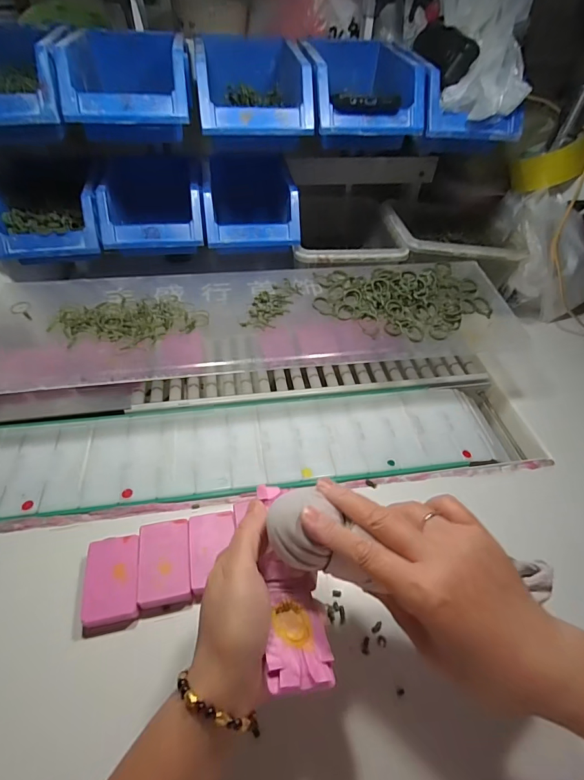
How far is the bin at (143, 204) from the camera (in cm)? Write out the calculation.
Edge pixels: (96, 204), (200, 204)
Actual span ≈ 14.6 cm
Span in pixels = 200 − 96 = 104 px
Focal length ≈ 400 px
Depth = focal length × actual span / span in pixels = 400 × 14.6 / 104 = 56.2 cm
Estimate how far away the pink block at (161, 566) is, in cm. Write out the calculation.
Edge pixels: (160, 522), (165, 608)
Actual span ≈ 7.9 cm
Span in pixels = √((165 − 160)² + (608 − 522)²) = 86 px
Depth = focal length × actual span / span in pixels = 400 × 7.9 / 86 = 36.7 cm
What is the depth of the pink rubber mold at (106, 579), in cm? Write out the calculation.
Edge pixels: (109, 538), (109, 632)
Actual span ≈ 8.2 cm
Span in pixels = 632 − 538 = 94 px
Depth = focal length × actual span / span in pixels = 400 × 8.2 / 94 = 34.9 cm
